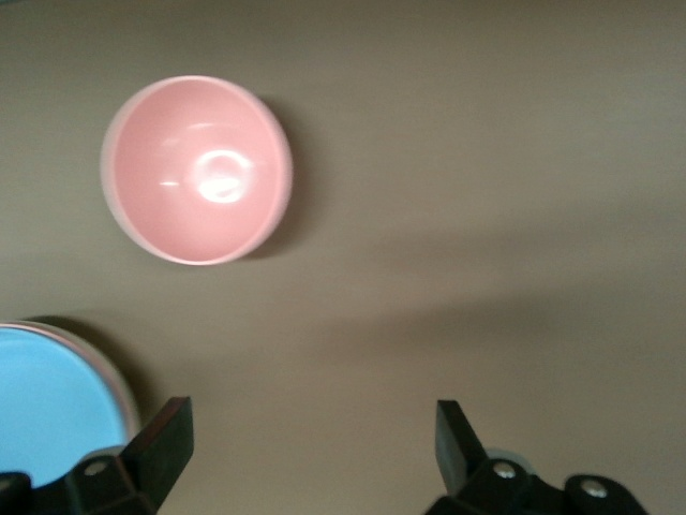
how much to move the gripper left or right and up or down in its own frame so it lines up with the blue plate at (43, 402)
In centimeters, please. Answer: 27 cm to the left / 10 cm down.
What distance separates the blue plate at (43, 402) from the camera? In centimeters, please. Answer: 38 cm.
